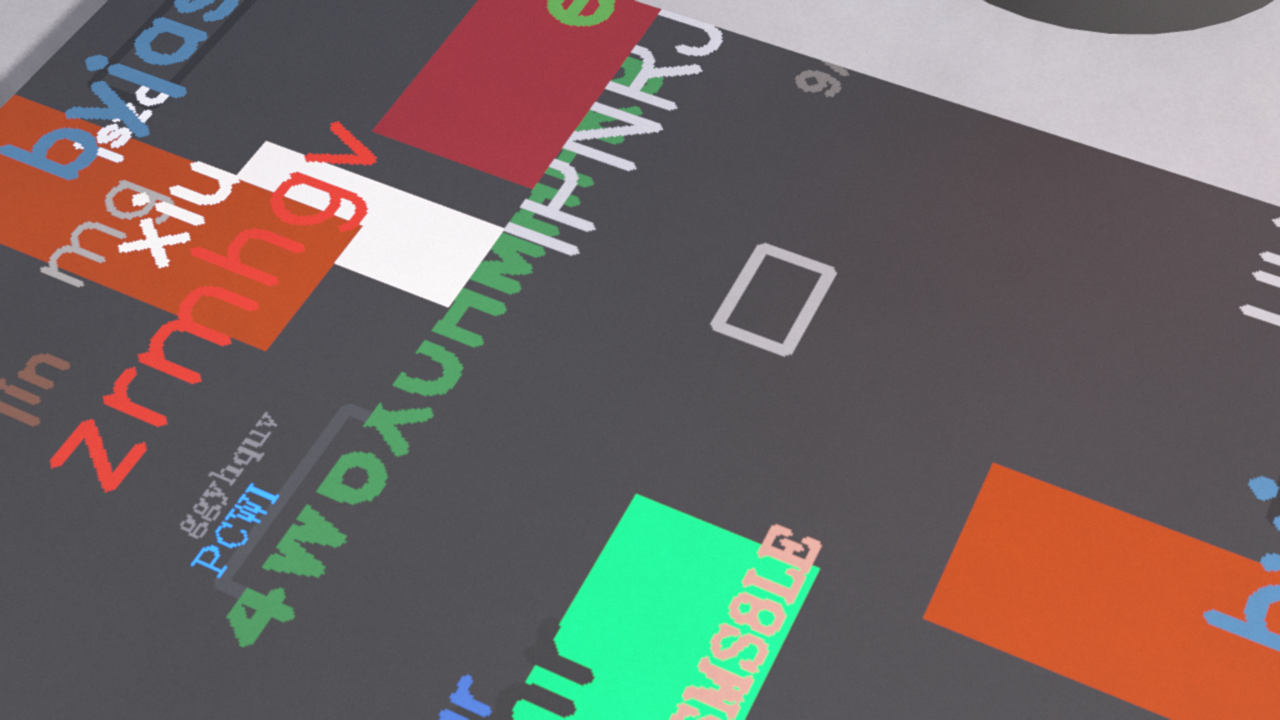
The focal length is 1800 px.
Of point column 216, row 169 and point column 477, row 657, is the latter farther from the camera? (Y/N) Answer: N
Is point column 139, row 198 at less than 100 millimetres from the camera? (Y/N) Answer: N
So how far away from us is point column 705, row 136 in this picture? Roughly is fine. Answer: 258 millimetres
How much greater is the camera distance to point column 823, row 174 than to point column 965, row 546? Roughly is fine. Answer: 38 millimetres
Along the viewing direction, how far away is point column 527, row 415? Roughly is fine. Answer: 229 millimetres
